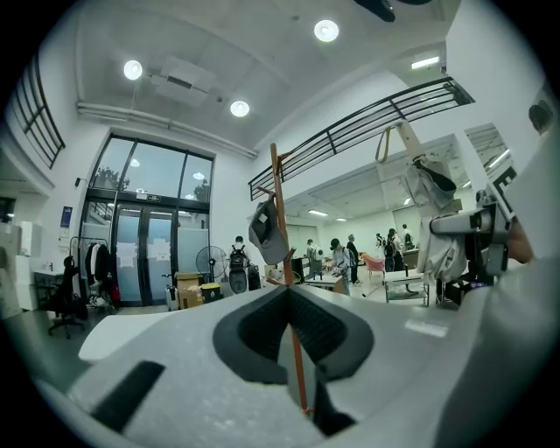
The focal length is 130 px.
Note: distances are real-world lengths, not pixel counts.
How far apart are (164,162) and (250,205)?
3.014 metres

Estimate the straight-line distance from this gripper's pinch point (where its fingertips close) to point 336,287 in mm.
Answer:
2460

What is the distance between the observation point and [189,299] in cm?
213.2

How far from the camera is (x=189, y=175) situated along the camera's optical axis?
3424mm

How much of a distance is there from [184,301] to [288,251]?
116.29 inches

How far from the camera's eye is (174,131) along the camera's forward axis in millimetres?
2872

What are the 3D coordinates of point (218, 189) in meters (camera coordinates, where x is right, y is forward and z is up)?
(-1.937, 3.671, 1.001)

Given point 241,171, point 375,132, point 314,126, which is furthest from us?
point 241,171

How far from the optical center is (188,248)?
121.18 inches

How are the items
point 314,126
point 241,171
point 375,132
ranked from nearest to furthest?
point 375,132, point 314,126, point 241,171

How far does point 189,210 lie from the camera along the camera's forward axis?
3.309m

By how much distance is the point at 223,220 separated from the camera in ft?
11.817

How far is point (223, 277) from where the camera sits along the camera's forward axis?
3.125 metres

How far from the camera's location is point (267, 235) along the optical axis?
0.533 metres

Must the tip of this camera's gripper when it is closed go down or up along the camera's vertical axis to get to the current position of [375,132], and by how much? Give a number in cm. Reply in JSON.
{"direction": "up", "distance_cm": 175.9}

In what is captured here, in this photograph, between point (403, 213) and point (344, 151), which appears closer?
point (344, 151)

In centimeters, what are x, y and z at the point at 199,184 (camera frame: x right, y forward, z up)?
(-256.5, 361.2, 119.4)

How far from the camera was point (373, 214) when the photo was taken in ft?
16.490

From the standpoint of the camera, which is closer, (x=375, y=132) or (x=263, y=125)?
(x=375, y=132)

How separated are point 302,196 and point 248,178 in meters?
2.258

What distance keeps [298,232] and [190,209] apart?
4.237m

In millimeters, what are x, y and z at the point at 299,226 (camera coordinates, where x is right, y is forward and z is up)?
(763, 5917, -160)

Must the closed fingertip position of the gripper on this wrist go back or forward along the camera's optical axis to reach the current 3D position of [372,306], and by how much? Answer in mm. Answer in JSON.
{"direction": "back", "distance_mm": 47}

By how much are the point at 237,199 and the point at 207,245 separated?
1.666m

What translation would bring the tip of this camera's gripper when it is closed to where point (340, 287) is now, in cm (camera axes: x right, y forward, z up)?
(107.1, 209.0, -115.6)

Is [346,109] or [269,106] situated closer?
[346,109]

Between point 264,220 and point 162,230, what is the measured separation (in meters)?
3.776
